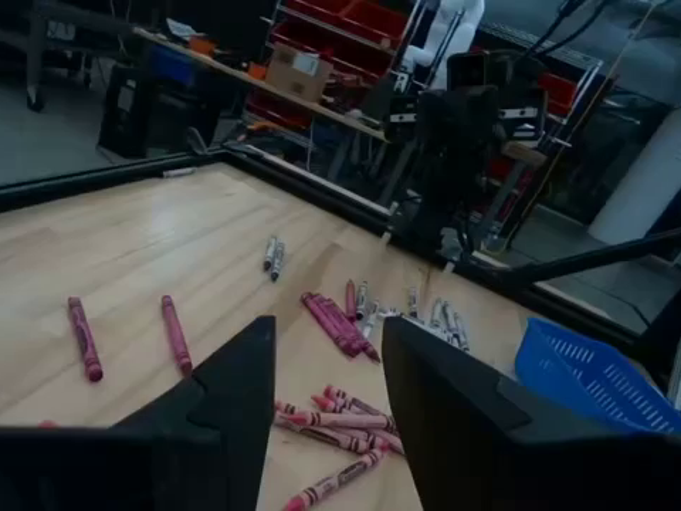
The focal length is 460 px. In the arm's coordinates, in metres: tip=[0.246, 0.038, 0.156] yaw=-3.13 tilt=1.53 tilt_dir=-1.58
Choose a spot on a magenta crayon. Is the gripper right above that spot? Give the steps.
Magenta crayon: at (75, 305)
Where the gripper would land: below the picture
Gap right in the picture ≈ -0.120 m
Gap up in the picture ≈ 0.201 m
Picture right, in the arm's axes = (cos(yaw), sin(yaw)) = (cos(-3.13), sin(-3.13)) = (-1.000, -0.012)
Picture up, in the arm's axes = (-sin(yaw), cos(yaw)) = (0.012, -1.000)
Move = gap right × picture right + gap up × picture up = -0.120 × (-1.000, -0.012) + 0.201 × (0.012, -1.000) = (0.122, -0.200) m
Goal = tip + move = (0.246, 0.038) + (0.122, -0.200) = (0.368, -0.162) m
Distance to move = √(0.122² + (-0.200)²) = 0.234 m
Lined up (within 0.02 m)? 0.234 ≥ 0.02, so no
